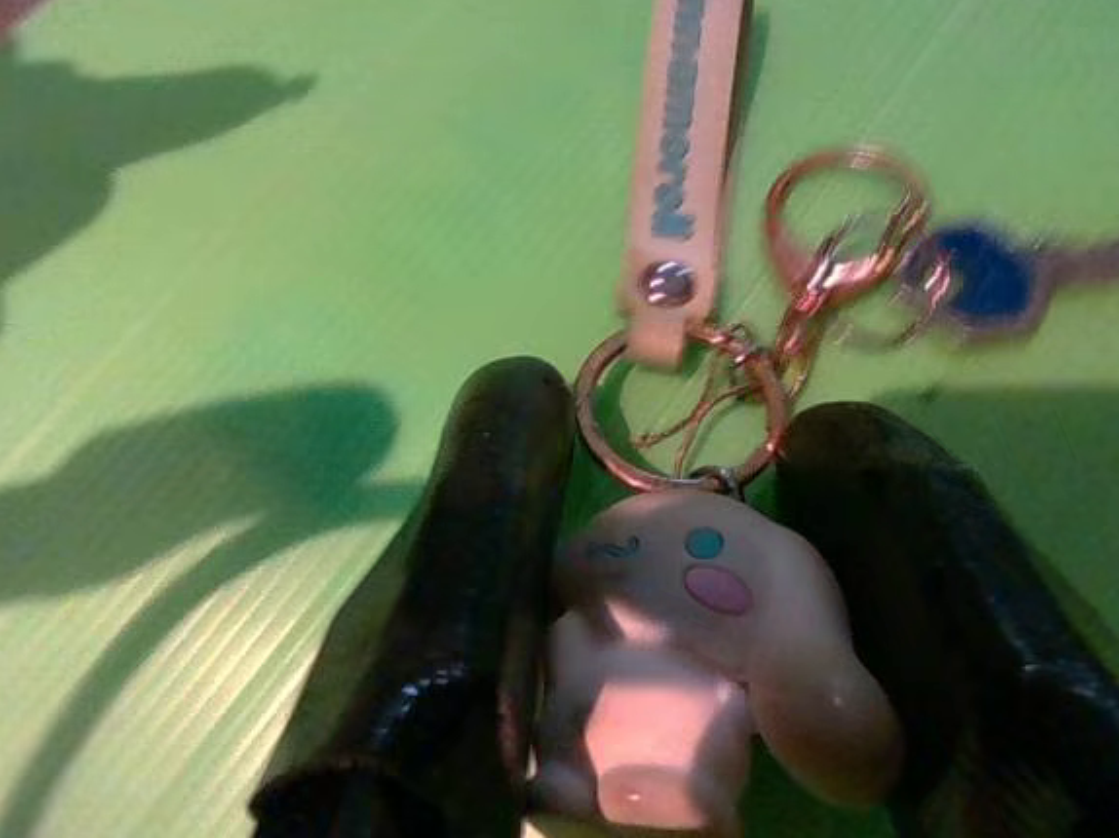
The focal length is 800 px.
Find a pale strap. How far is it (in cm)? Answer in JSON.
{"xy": [683, 119], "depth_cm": 11.3}
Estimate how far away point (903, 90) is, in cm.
12.3
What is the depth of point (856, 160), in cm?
12.0
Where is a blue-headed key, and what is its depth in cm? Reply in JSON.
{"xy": [991, 273], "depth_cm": 10.5}
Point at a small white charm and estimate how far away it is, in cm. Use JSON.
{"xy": [706, 653], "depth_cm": 7.5}
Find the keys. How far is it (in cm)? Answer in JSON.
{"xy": [854, 262], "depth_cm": 11.2}
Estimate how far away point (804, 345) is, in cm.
11.0
